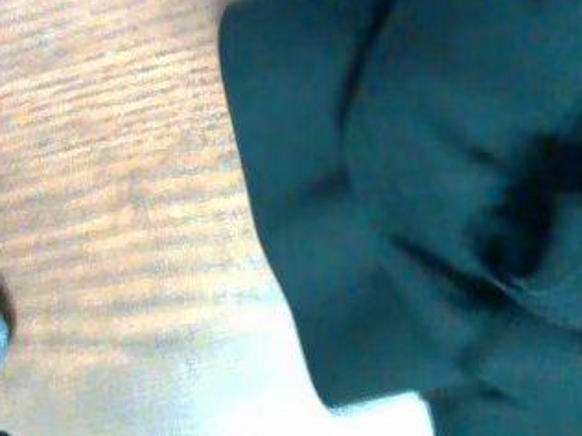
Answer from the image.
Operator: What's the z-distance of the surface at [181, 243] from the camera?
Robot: 11.2 in
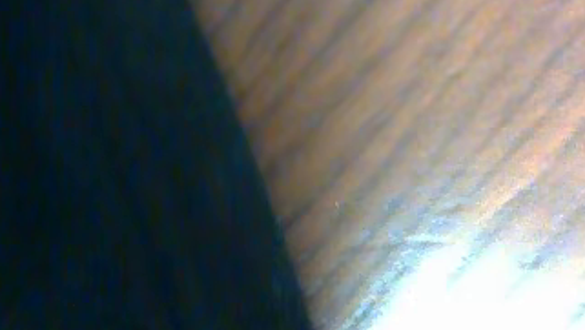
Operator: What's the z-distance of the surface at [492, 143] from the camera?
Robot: 3.6 in
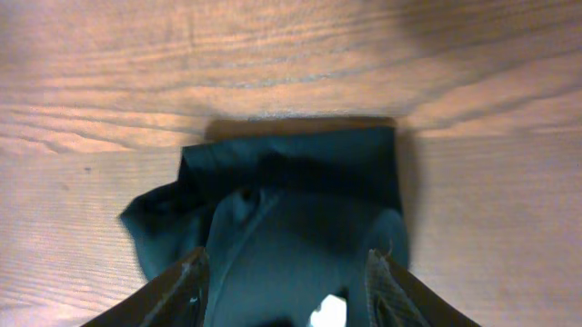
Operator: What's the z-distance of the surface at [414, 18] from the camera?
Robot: 7.9 in
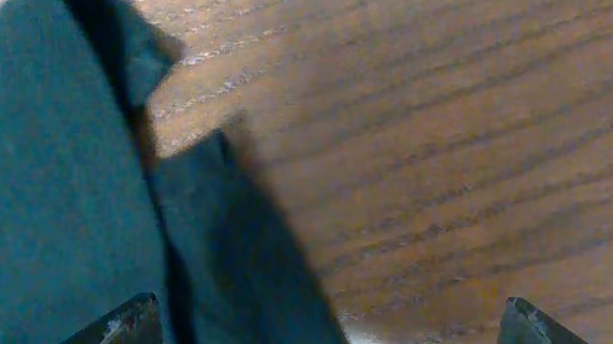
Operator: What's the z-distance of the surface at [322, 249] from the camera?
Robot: 4.4 in
